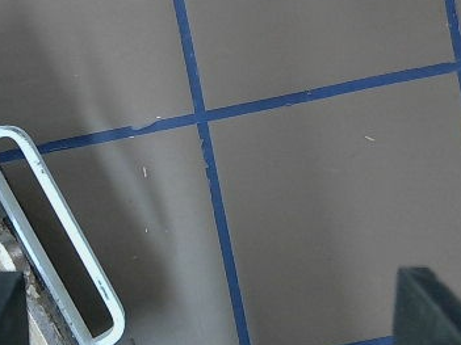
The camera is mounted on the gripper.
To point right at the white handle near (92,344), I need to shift 0.065 m left and 0.149 m down.
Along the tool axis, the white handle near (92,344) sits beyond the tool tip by 0.222 m.
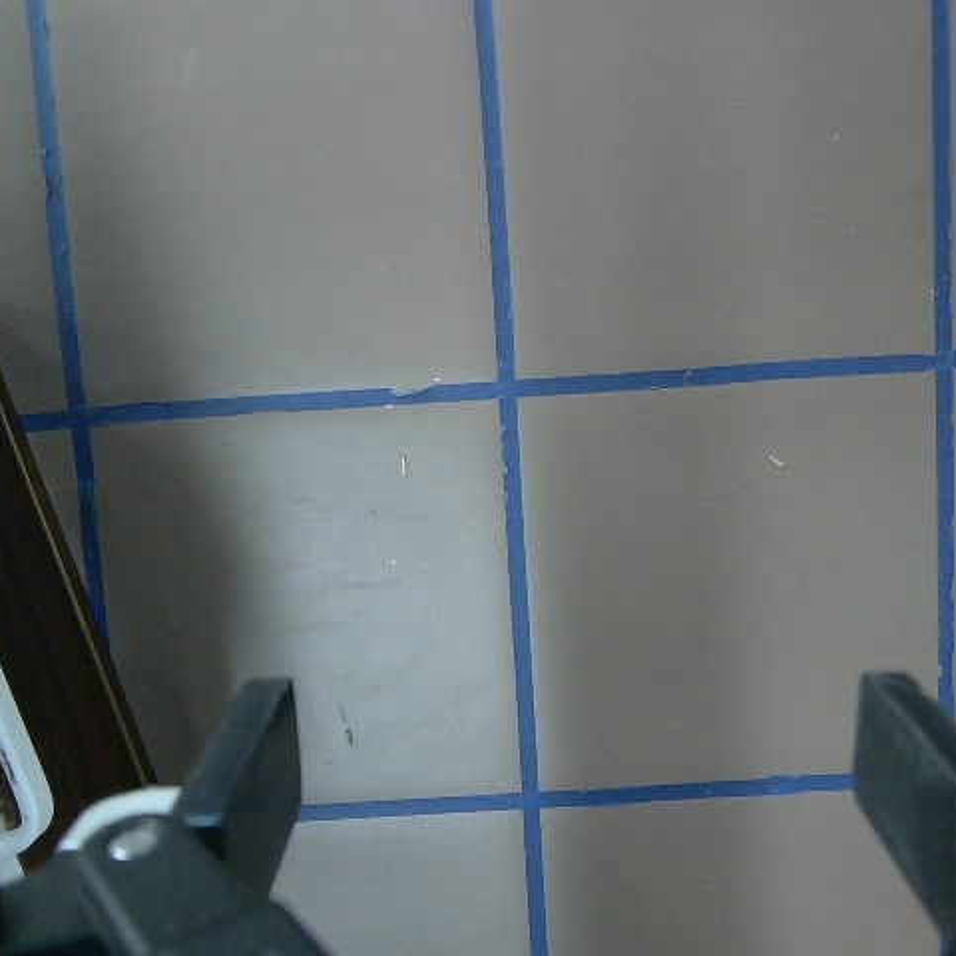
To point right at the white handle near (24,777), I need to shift 0.204 m left and 0.120 m down.
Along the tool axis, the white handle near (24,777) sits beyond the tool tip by 0.178 m.
